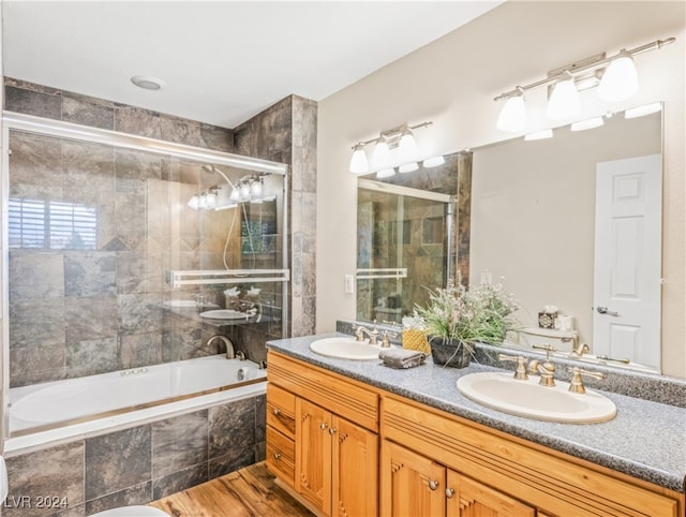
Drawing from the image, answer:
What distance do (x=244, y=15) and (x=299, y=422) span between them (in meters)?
2.10

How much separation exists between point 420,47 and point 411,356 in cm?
170

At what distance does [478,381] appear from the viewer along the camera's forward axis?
1559 mm

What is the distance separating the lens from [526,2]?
1743 millimetres

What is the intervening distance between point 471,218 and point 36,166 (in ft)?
9.25

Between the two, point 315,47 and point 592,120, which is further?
point 315,47

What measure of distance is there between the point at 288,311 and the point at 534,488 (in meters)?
2.06

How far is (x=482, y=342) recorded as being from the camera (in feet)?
6.07

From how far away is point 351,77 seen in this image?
8.47 ft

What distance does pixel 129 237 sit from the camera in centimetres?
304

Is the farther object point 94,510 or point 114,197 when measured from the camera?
point 114,197

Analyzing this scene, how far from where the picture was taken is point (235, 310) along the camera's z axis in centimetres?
307

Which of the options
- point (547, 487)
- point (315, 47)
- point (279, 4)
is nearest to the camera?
point (547, 487)

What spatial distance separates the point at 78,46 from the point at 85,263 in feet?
4.81

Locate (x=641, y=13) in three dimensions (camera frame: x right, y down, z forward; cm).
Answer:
(109, -90, 142)

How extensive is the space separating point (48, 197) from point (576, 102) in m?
3.22

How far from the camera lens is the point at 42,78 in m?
2.59

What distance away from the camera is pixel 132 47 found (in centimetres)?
222

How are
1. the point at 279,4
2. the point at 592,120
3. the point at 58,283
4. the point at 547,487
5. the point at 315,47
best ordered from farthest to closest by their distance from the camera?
the point at 58,283 > the point at 315,47 > the point at 279,4 > the point at 592,120 > the point at 547,487

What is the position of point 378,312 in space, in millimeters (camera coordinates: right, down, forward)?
(232, 349, 2506)

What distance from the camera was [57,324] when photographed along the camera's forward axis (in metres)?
2.76

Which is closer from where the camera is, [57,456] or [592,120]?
[592,120]

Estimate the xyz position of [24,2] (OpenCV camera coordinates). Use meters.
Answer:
(-1.51, -1.21, 1.83)
